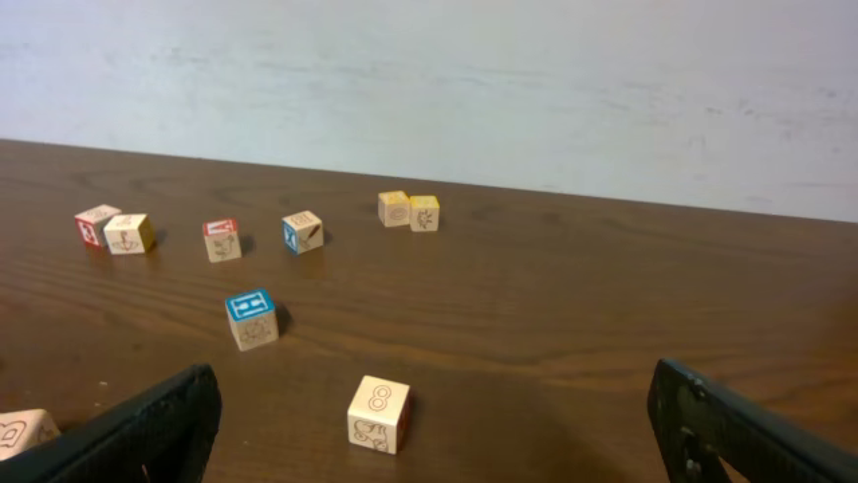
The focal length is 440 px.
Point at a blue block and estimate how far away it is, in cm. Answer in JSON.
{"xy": [251, 303], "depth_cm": 32.6}
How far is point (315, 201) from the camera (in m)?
0.54
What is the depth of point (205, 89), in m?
0.58
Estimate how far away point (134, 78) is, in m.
0.59
